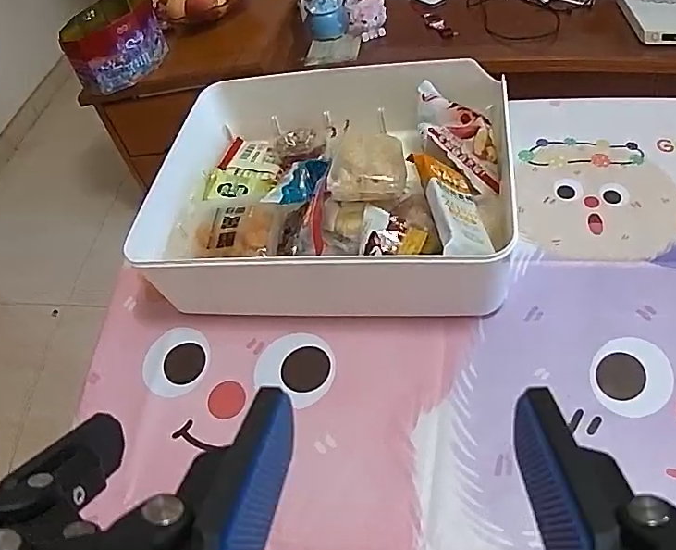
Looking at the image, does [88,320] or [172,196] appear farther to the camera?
[88,320]

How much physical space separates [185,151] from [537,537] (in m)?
0.46

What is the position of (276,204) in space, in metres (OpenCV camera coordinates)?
(-0.057, -0.063, 0.508)

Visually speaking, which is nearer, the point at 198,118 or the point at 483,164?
the point at 483,164

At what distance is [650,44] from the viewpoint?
1.09 m

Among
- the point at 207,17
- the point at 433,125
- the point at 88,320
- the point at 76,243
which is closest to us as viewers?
the point at 433,125

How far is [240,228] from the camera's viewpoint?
1.614 ft

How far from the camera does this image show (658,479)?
325mm

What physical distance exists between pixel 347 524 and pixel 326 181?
0.888ft

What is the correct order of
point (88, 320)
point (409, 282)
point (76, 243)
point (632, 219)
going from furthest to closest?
1. point (76, 243)
2. point (88, 320)
3. point (632, 219)
4. point (409, 282)

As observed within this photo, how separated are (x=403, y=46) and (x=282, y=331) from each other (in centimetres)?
98.7

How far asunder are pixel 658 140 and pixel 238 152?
0.46 meters

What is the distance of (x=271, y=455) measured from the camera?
0.365ft

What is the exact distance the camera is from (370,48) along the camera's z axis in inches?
49.95

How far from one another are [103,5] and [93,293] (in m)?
0.78

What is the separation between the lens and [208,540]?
8.2cm

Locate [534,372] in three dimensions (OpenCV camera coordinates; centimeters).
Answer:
(14.5, 7.4, 39.9)

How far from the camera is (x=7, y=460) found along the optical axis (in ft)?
4.02

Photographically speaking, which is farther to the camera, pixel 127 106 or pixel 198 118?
pixel 127 106

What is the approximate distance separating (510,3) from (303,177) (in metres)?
1.11

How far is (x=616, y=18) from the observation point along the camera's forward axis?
1.18 meters

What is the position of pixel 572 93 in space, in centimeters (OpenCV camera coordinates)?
(53.9, -42.3, 118.3)

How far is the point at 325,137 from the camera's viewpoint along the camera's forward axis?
1.835ft
